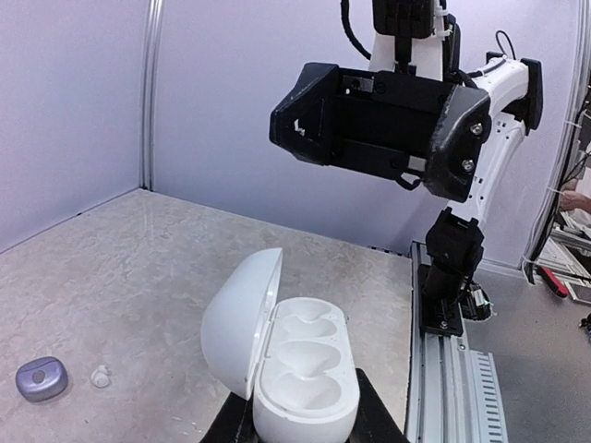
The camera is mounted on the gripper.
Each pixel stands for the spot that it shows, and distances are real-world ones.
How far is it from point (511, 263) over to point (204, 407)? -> around 71 cm
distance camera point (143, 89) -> around 76 cm
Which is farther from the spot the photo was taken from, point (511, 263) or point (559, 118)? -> point (511, 263)
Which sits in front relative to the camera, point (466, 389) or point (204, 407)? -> point (204, 407)
